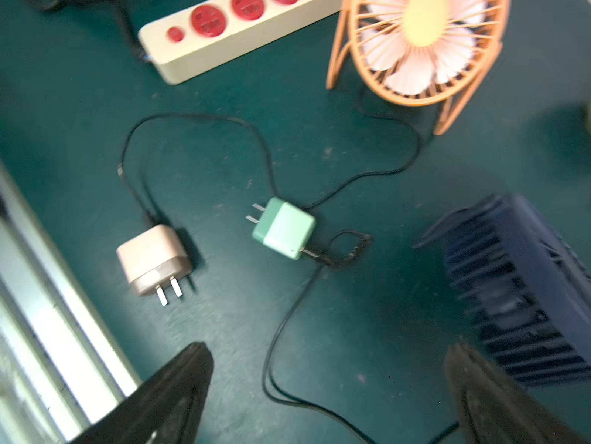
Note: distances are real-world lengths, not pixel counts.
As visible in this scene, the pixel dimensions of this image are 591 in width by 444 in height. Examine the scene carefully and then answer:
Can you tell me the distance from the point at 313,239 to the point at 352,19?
19.0 cm

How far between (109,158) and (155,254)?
114mm

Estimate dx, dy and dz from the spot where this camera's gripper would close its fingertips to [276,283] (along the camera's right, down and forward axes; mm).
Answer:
(-33, 7, 159)

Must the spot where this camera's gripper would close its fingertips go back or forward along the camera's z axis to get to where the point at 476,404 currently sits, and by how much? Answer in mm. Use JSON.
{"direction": "back", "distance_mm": 22}

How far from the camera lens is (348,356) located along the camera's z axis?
0.788 ft

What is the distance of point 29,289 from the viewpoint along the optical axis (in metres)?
0.25

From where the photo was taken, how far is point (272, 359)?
24.0cm

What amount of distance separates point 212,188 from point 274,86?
13.3cm

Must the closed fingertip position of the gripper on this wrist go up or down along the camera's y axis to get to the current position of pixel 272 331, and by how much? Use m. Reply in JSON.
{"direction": "down", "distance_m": 0.049}

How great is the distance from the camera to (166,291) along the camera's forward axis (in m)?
0.25

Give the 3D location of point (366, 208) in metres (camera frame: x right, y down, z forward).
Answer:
(0.080, -0.014, 0.268)

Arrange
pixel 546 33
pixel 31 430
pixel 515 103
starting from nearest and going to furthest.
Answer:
1. pixel 31 430
2. pixel 515 103
3. pixel 546 33

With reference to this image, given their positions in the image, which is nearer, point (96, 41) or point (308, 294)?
point (308, 294)

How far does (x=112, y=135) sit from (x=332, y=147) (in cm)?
23.2

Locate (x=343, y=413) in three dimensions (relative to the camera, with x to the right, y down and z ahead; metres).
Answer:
(0.046, 0.167, 0.231)

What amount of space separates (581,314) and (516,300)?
3.6 cm

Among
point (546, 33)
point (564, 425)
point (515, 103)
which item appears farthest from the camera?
point (546, 33)

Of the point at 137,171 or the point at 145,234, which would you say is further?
the point at 137,171

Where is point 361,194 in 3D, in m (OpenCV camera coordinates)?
(0.075, -0.029, 0.271)

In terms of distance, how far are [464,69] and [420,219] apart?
14.3cm

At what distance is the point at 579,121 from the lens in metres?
0.29

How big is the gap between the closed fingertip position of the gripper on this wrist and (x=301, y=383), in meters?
0.17

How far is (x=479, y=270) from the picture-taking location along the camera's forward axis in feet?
0.63

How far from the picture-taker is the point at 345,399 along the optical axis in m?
0.23

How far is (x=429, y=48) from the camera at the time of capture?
217 mm

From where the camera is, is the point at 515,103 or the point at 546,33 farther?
the point at 546,33

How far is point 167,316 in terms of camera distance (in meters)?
0.25
